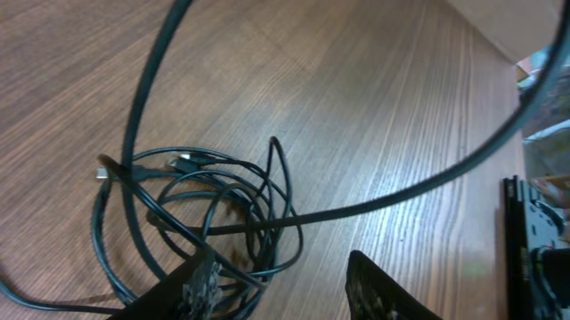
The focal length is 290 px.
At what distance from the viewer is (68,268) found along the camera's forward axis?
0.582ft

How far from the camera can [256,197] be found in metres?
0.25

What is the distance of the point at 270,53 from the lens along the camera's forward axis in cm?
32.9

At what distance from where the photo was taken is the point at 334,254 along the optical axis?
26.5 cm

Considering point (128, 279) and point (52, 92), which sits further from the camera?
point (52, 92)

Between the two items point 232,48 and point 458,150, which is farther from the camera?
point 458,150

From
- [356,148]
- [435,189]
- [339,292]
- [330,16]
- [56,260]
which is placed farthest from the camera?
[330,16]

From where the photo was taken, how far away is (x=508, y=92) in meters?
0.59

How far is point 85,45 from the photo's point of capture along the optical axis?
0.777 feet

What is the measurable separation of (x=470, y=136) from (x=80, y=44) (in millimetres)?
517

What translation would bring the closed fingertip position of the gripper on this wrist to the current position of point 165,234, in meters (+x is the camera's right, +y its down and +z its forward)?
(-0.085, 0.019, 0.111)

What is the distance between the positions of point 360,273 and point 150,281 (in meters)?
0.17

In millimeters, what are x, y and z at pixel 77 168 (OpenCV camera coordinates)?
(-146, 5, 200)

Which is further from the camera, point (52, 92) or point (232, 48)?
point (232, 48)

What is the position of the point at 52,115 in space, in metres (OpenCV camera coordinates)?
(-0.168, -0.033, 0.207)

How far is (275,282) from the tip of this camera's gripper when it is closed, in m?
0.15

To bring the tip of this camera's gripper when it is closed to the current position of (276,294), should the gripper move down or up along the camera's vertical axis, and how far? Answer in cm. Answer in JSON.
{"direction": "down", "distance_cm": 7.3}

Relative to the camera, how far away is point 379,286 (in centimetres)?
6.8

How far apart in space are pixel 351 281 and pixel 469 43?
694mm

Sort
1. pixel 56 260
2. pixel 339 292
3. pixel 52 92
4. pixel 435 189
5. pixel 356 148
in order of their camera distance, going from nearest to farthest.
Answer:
pixel 56 260 → pixel 52 92 → pixel 339 292 → pixel 356 148 → pixel 435 189

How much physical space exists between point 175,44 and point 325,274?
0.26m

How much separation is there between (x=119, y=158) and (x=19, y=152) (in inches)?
2.30

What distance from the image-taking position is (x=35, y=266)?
0.562 feet

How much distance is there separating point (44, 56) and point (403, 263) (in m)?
0.37

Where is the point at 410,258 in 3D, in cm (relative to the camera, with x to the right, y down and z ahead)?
(13.2, 10.3, 30.4)

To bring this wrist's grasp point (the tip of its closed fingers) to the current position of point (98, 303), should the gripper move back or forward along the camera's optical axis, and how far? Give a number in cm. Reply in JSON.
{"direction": "forward", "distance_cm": 8.2}

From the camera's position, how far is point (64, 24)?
0.774 ft
